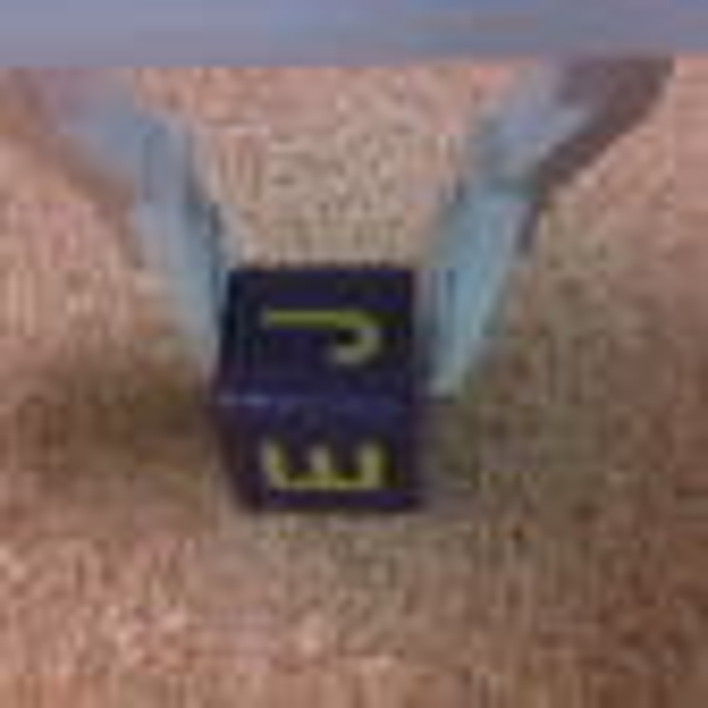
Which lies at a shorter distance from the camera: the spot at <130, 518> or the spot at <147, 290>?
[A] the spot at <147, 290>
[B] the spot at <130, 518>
B
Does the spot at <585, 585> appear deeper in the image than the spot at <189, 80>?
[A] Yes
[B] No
B
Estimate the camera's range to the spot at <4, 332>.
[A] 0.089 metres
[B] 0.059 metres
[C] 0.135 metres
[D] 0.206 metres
D
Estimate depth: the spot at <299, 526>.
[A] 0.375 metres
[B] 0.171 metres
B
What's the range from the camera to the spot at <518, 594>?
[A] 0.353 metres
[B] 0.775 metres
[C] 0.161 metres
C
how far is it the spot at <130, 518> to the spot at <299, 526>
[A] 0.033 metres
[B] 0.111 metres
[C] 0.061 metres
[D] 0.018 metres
A
